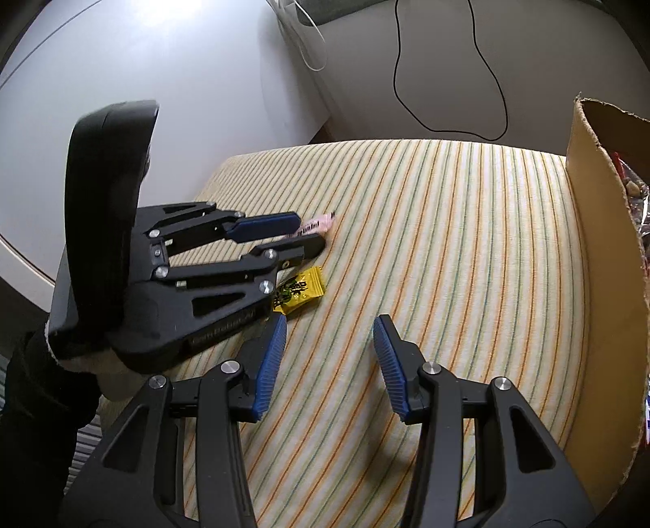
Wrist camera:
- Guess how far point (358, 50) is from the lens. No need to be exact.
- 37 centimeters.
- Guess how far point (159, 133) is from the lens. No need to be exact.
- 27 centimeters.
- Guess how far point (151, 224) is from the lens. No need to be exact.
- 13 centimeters.
